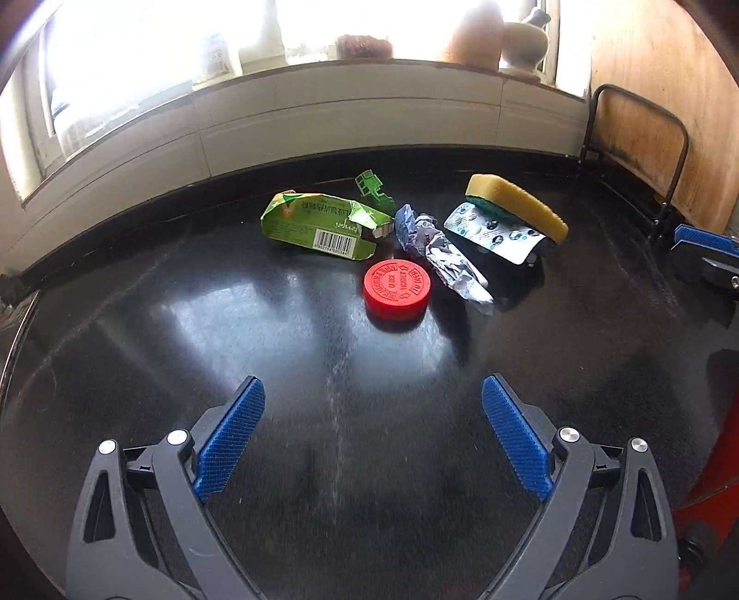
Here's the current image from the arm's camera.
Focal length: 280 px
Question: Please tell me the depth of the yellow sponge @ (x=517, y=210) as seen from the camera. (in mm) Roughly is fine. Digits only.
Answer: 211

Question: Depth of the crushed green carton @ (x=319, y=224) from the viewer, in mm? Roughly is fine. Digits only.
Answer: 253

Question: Is the torn green scrap @ (x=374, y=189) more than 200 mm from where the picture was taken? (Y/N)
Answer: Y.

Question: depth from camera for the red lid @ (x=398, y=288)
(in mm) Roughly is fine. Digits only.
Answer: 207

Question: Which has the larger distance to the camera, pixel (x=516, y=434) or the foil blister pack @ (x=494, y=233)?
Answer: foil blister pack @ (x=494, y=233)

Question: Which is more close to camera, the black counter @ (x=230, y=350) or pixel (x=233, y=140)?
Answer: black counter @ (x=230, y=350)

Question: what's the real distance the yellow sponge @ (x=517, y=210) to the crushed green carton @ (x=319, y=224)
(in mm) Roughly is fine. Digits only.
Answer: 177

Question: Could you figure out which of pixel (x=292, y=418) and pixel (x=539, y=294) is farther away?
Answer: pixel (x=539, y=294)

